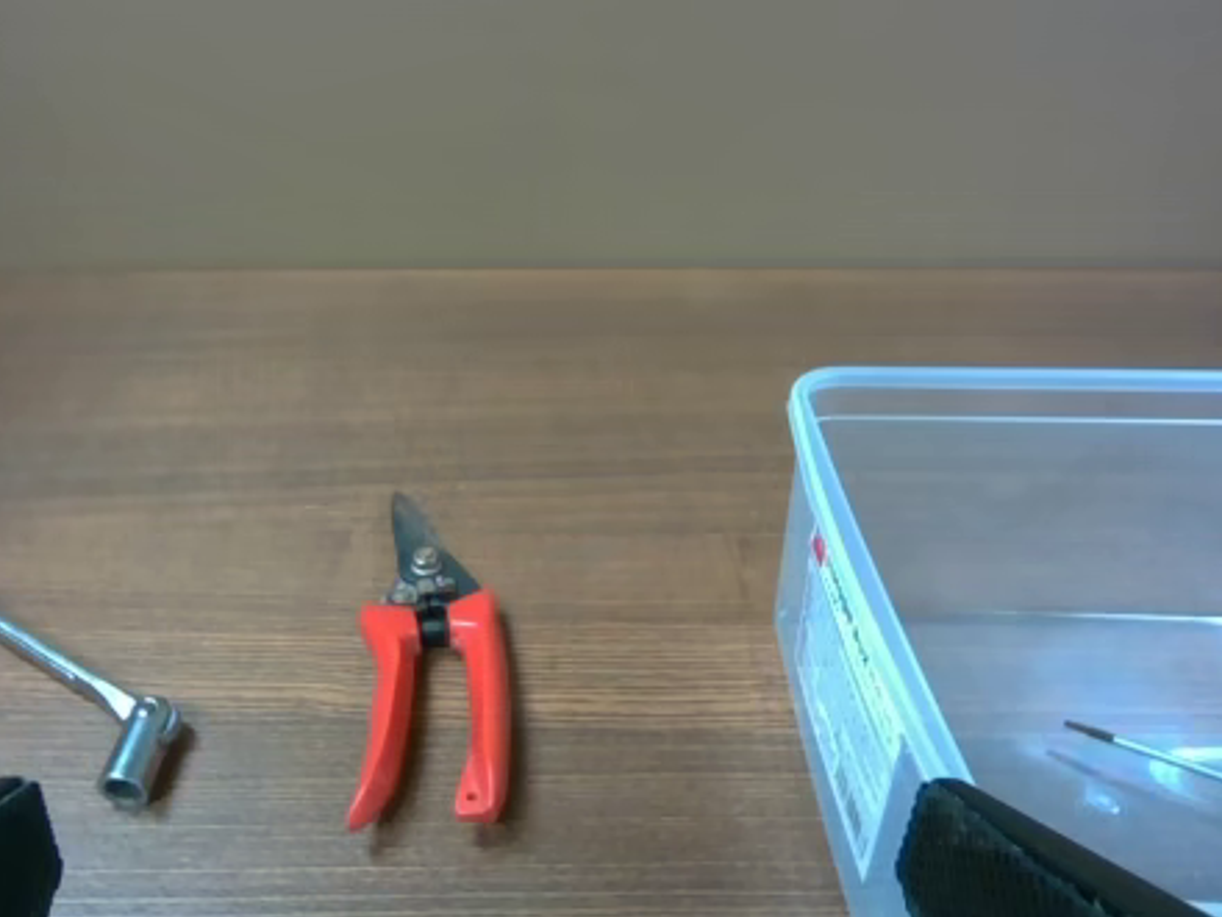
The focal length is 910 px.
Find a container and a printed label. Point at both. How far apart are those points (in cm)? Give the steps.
Container: at (1078, 537), depth ≈ 31.1 cm
Printed label: at (845, 662), depth ≈ 22.1 cm
Difference in the image plane ≈ 12.1 cm
Depth difference = 31.1 - 22.1 = 9.0 cm
Total distance = √(difference in the image plane² + depth difference²) = √(12.1² + 9.0²) = 15.1 cm
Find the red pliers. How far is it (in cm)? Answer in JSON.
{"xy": [437, 612], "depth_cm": 33.8}
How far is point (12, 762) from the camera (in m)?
0.30
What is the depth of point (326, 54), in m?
0.55
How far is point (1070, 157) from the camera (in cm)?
55.8
